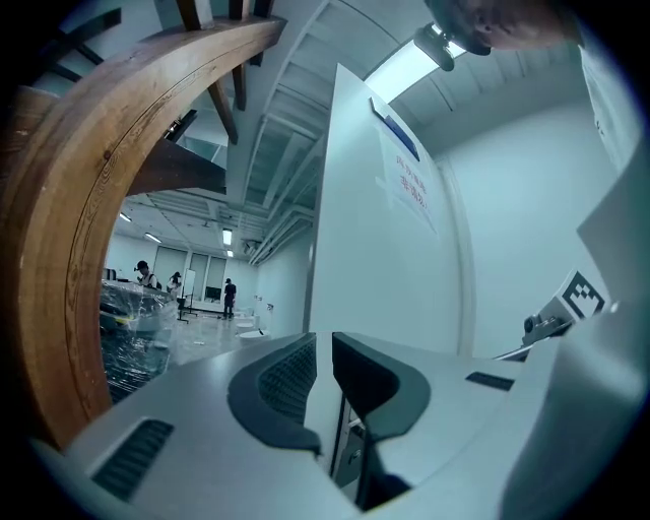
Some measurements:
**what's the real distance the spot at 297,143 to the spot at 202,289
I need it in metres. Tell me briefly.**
approx 4.79 m

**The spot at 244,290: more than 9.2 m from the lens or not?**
No.

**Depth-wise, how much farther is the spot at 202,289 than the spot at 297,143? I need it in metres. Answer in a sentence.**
My estimate is 2.76 m.

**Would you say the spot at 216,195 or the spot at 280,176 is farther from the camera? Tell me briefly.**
Probably the spot at 216,195.

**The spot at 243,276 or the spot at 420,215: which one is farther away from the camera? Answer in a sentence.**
The spot at 243,276 is further.

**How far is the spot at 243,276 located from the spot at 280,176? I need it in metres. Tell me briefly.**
Just about 3.61 m.

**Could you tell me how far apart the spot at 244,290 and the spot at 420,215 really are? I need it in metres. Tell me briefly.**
Looks like 4.70 m.

